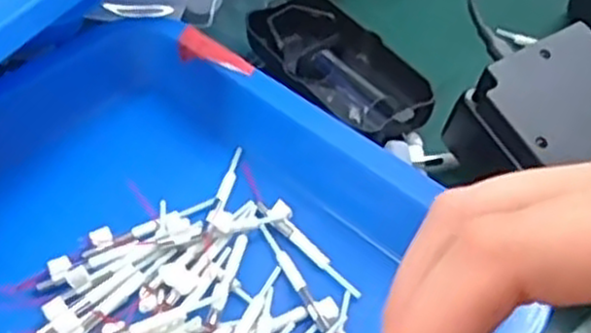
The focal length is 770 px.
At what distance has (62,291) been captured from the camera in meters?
0.315

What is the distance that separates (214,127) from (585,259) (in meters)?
0.265

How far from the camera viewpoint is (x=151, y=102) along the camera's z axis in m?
0.391

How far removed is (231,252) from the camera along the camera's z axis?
12.83 inches

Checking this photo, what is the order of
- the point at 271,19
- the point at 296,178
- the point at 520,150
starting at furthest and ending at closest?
the point at 271,19, the point at 296,178, the point at 520,150

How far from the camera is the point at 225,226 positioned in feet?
1.064

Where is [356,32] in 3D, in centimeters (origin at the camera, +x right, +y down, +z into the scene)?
(3.2, -7.1, 40.2)

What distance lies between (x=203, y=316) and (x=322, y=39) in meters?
0.169

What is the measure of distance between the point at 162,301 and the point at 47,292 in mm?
50

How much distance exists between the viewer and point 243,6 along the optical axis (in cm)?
45.3

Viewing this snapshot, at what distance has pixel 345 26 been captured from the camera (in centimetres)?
40.4

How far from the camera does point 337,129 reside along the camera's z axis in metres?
0.343

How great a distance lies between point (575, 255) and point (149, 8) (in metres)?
0.351

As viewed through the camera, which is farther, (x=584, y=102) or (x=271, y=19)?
(x=271, y=19)

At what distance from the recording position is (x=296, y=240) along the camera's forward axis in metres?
0.335

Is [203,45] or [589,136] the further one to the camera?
[203,45]

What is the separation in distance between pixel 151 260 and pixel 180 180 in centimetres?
6.8

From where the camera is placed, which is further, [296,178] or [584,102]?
[296,178]

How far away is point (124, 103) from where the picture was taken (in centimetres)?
39.2

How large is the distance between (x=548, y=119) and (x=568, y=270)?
0.605 feet

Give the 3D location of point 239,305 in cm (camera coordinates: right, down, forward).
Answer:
(-2.3, 5.6, 31.4)

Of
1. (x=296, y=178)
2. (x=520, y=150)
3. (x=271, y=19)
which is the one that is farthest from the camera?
(x=271, y=19)

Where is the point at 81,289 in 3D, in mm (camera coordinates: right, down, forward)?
(-87, 50, 315)
